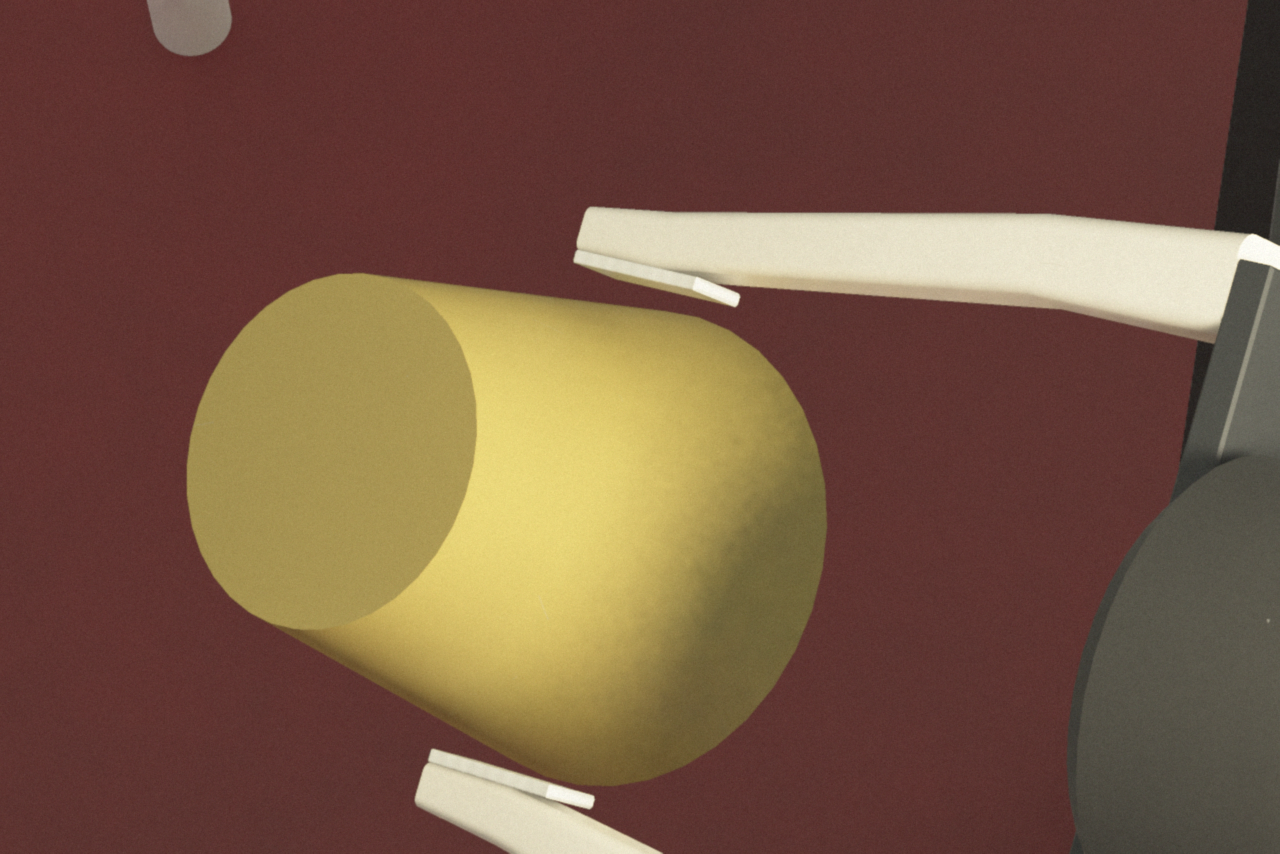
i need the depth for the cup at <517, 512> about 32.1 in
i need the depth for the spot at <1013, 45> about 77.3 in
i need the depth for the spot at <539, 572> about 32.4 in
i need the depth for the spot at <1216, 351> about 30.5 in
i need the depth for the spot at <1037, 268> about 31.4 in
i need the depth for the spot at <810, 520> about 33.9 in
